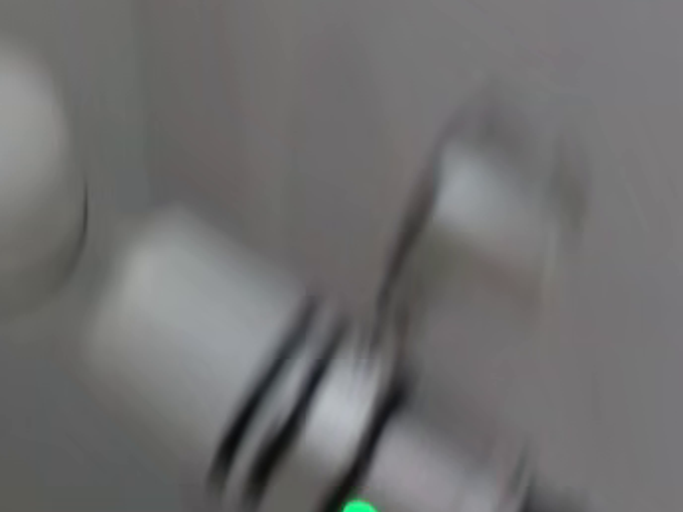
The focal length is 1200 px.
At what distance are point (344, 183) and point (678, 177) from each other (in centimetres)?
34.9

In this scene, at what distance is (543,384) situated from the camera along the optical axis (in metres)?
0.742

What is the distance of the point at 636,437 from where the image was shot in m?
0.678

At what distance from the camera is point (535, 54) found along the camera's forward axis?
0.682m

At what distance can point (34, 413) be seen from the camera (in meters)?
1.245

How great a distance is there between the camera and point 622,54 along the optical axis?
62.0cm

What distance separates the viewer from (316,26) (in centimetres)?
90.2

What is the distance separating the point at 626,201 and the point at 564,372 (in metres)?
0.126

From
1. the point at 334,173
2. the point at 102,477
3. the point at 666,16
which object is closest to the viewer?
the point at 666,16

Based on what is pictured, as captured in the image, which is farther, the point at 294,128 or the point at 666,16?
the point at 294,128

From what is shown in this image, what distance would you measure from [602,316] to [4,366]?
733mm

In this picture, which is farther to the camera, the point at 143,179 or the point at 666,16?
the point at 143,179

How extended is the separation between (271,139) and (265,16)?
10.4 centimetres

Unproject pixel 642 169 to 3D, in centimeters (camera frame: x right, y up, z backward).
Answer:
(15.6, 4.5, -62.7)

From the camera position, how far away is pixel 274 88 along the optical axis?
0.982 metres

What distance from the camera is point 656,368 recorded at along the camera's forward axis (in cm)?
65.1

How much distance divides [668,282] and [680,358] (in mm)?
40

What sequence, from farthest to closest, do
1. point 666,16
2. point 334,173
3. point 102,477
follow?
1. point 102,477
2. point 334,173
3. point 666,16

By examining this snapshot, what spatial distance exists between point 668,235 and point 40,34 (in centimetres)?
75.0

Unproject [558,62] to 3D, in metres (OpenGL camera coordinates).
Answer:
(0.121, 0.107, -0.666)

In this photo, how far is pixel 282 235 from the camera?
40.07 inches

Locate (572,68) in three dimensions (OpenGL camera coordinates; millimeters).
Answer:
(126, 103, -657)

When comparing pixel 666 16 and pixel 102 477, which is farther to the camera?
pixel 102 477
